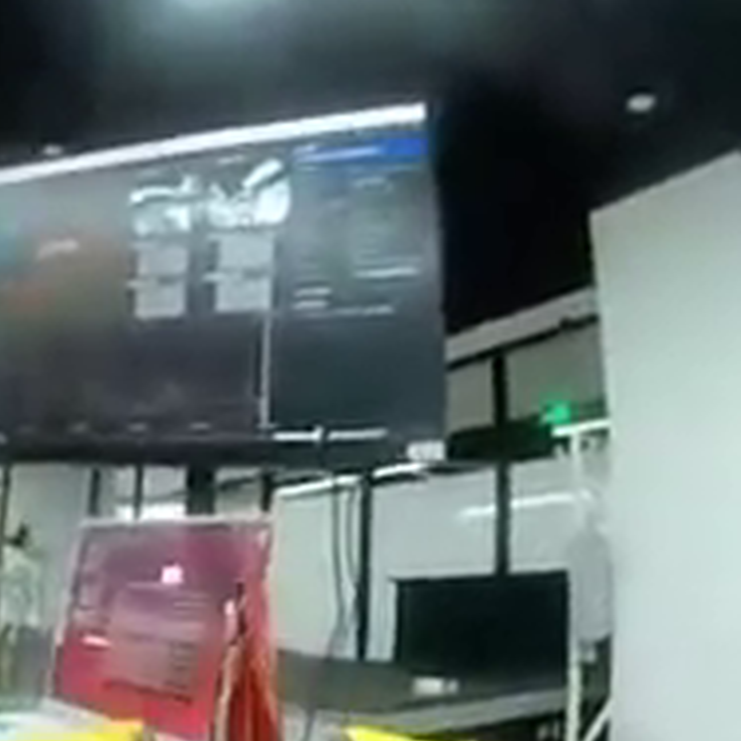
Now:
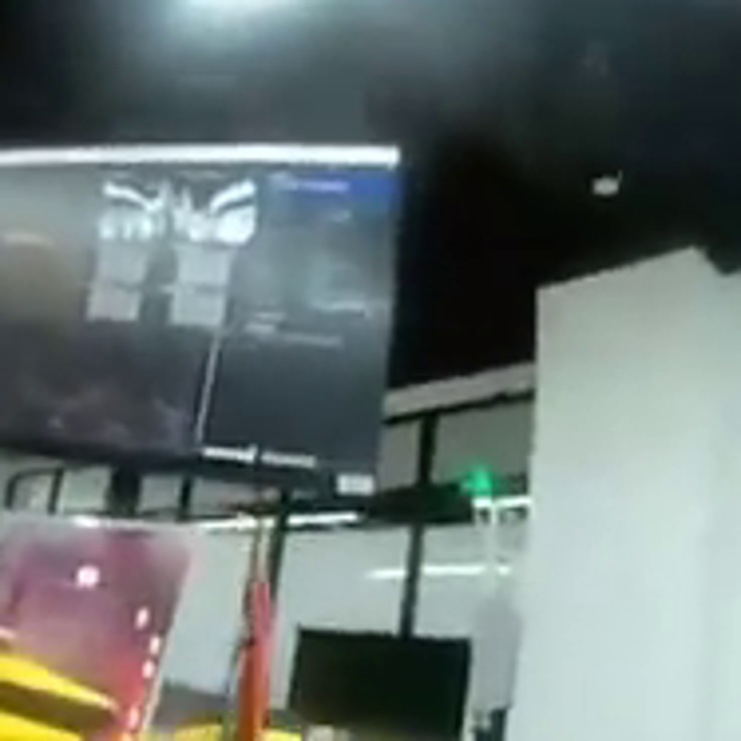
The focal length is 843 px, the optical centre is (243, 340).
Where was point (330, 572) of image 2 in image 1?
[421, 519]
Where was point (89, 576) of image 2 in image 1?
[172, 575]
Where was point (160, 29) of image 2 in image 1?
[167, 17]
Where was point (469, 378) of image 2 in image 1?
[531, 310]
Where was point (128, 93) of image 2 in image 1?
[146, 84]
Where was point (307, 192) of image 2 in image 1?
[336, 161]
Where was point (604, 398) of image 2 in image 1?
[667, 316]
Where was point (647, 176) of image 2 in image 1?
[679, 87]
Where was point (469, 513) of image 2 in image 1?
[550, 444]
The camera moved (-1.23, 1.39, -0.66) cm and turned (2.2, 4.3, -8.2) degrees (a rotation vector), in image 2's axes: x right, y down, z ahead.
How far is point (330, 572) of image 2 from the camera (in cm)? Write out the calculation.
In image 1: (421, 519)
Lens distortion: small
With the camera's turn undone = (421, 519) rotated by (-2.2, -4.3, 8.2) degrees = (328, 570)
Shift in x = 328 - 330 = -2 px, too small to triangulate
Estimated depth: about 445.0 cm
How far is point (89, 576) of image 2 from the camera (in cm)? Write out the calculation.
In image 1: (172, 575)
Lens distortion: too large to triangulate
Estimated depth: about 81.5 cm
